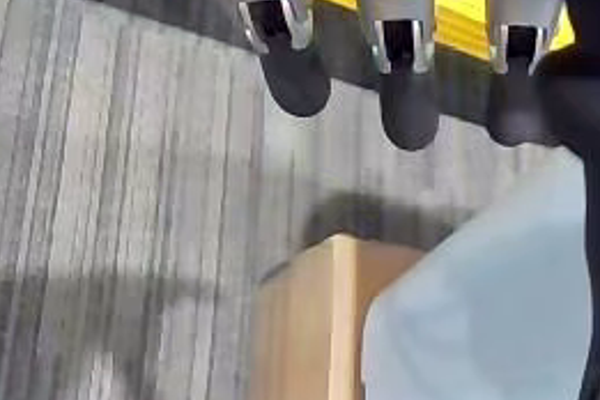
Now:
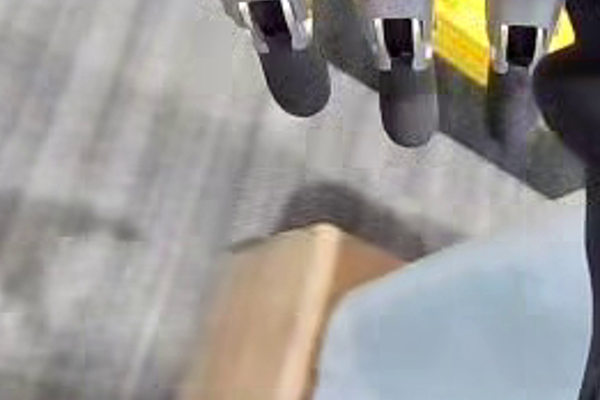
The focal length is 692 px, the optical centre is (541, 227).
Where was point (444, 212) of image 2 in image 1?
[467, 199]
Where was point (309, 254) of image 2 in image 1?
[334, 265]
